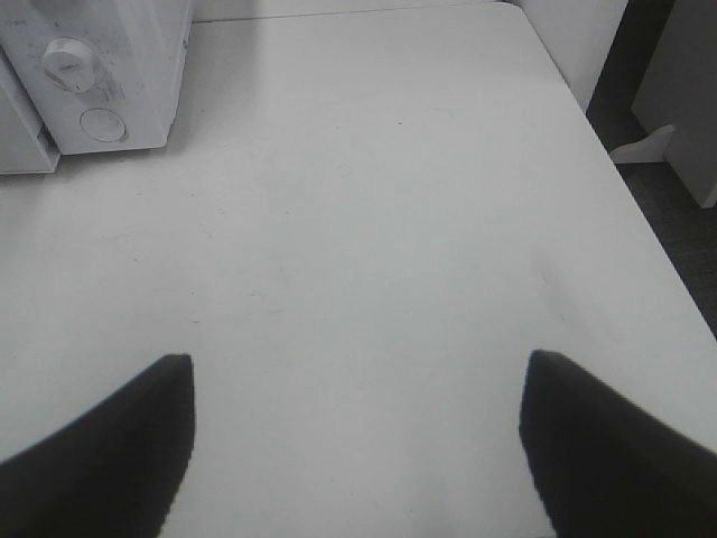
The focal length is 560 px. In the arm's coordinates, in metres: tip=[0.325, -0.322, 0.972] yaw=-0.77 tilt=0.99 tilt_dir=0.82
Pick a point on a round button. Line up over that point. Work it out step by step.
Round button: at (103, 126)
Spot straight below the gripper: below the image
Gap right in the image ≈ -0.214 m
Gap up in the image ≈ 0.317 m
Image right, in the arm's axes = (cos(yaw), sin(yaw)) = (cos(-0.77), sin(-0.77)) = (0.718, -0.696)
Image up, in the arm's axes = (-sin(yaw), cos(yaw)) = (0.696, 0.718)
Move = gap right × image right + gap up × image up = -0.214 × (0.718, -0.696) + 0.317 × (0.696, 0.718) = (0.067, 0.377) m
Goal = tip + move = (0.325, -0.322) + (0.067, 0.377) = (0.392, 0.055) m
Distance to move = √(0.067² + 0.377²) = 0.383 m
Lined up already (within 0.02 m)? 0.383 ≥ 0.02, so no
